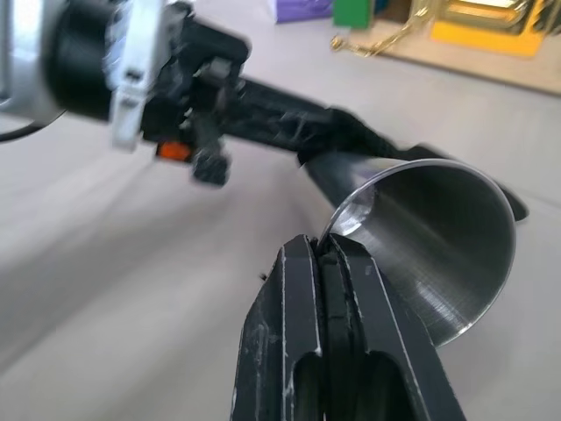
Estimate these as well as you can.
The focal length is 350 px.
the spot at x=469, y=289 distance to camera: 0.109 m
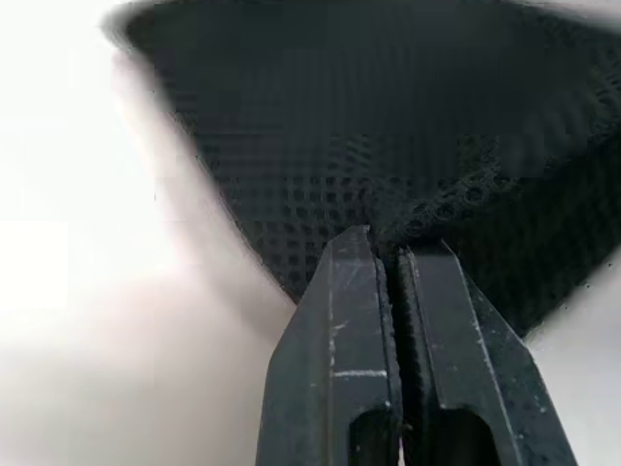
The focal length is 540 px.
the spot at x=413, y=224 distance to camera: 0.085 m
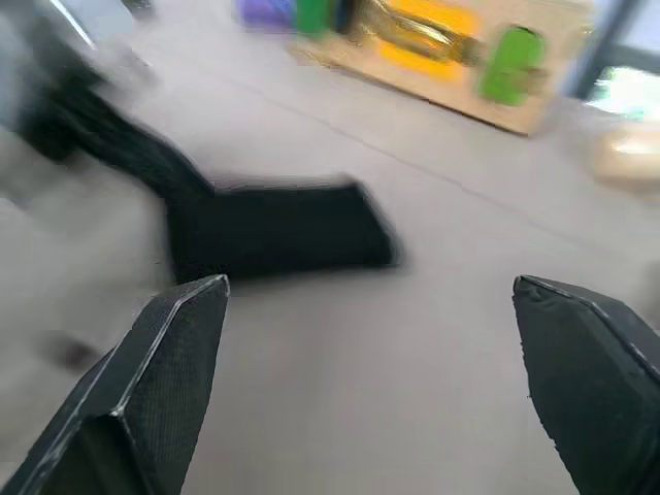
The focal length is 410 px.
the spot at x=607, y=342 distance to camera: 0.067 m
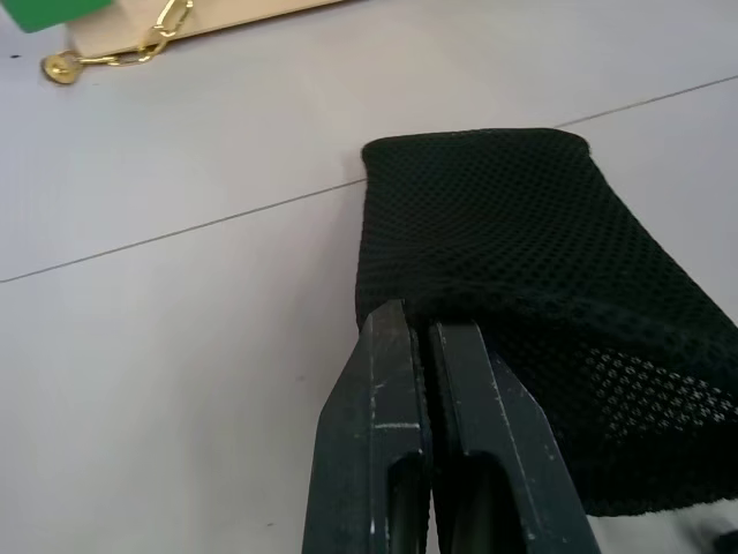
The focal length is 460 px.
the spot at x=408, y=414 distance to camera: 0.061 m
